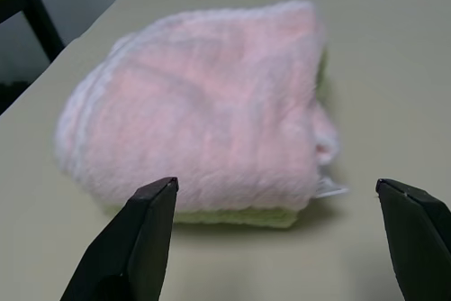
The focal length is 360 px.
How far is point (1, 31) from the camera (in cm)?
169.8
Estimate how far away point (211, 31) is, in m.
0.23
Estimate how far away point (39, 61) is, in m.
1.80
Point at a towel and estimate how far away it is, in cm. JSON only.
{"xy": [209, 107], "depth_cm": 17.5}
